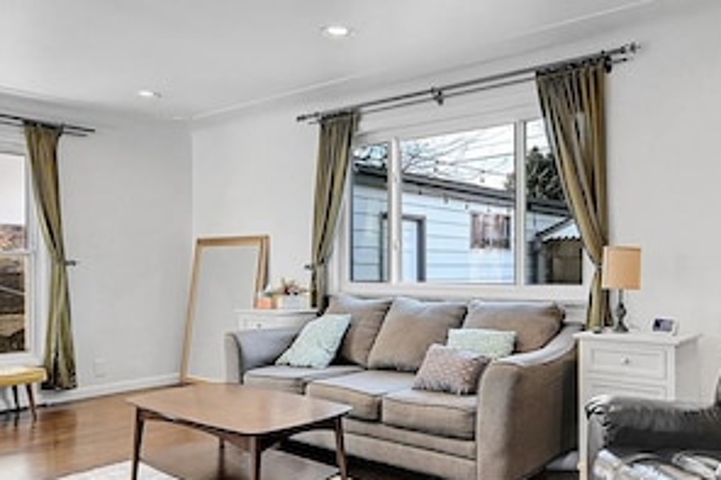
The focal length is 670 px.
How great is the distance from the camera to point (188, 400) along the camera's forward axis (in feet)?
11.2

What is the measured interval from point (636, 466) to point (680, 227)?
1797 millimetres

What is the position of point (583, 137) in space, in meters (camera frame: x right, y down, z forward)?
(1.32, -0.60, 3.80)

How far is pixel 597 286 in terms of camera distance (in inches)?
144

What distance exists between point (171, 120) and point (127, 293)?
1.67m

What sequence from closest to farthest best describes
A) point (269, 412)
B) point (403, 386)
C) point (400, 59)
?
point (269, 412), point (403, 386), point (400, 59)

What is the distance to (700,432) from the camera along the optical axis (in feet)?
7.62

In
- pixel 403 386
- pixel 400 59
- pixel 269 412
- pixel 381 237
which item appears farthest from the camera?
pixel 381 237

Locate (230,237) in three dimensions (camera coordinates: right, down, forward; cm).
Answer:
(-116, -1, 640)

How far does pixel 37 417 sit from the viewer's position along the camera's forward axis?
5311mm

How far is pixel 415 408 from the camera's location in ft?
10.9

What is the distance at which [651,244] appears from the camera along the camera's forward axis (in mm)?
3536

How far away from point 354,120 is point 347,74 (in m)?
0.51

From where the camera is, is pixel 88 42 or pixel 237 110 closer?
pixel 88 42

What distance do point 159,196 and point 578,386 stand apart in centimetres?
457

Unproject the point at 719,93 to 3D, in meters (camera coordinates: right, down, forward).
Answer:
(1.89, -0.77, 3.30)

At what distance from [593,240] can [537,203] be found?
0.59m

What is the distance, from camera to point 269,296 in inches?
217

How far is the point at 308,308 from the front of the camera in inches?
214

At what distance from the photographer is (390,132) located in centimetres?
512

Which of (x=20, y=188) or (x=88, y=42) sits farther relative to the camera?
(x=20, y=188)

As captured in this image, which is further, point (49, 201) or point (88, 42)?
point (49, 201)

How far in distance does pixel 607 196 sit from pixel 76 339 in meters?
4.62
